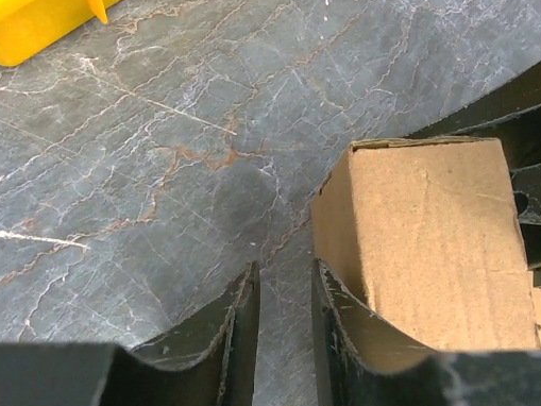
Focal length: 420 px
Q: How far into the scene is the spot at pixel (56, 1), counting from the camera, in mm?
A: 179
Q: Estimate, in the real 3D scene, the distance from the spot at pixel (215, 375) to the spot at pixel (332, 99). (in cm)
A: 19.4
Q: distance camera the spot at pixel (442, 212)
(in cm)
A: 12.5
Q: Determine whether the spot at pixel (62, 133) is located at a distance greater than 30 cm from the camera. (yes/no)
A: No
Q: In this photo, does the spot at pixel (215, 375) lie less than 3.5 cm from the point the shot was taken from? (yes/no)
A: No
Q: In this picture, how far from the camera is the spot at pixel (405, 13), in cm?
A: 25.7
